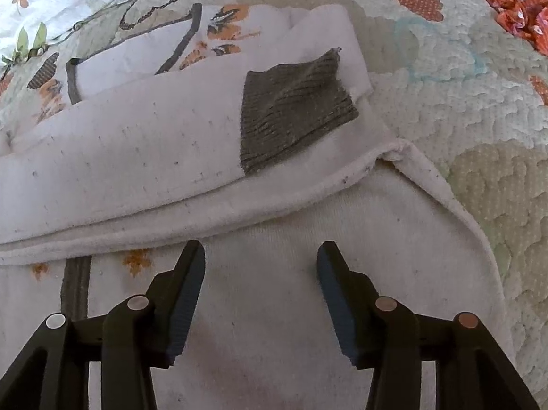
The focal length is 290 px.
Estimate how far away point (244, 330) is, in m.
0.120
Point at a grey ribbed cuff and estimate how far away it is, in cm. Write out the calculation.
Location: (295, 109)
Edge pixels: (240, 126), (347, 90)
Span in pixels = sqrt((347 - 240)^2 + (126 - 90)^2) = 113 px
True span: about 6.5 cm
Depth = focal length * true span / span in pixels = 290 * 6.5 / 113 = 16.7 cm
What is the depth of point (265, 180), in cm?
14.8
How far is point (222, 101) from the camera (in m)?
0.185
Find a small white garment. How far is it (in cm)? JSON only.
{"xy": [152, 172], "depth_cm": 16.3}
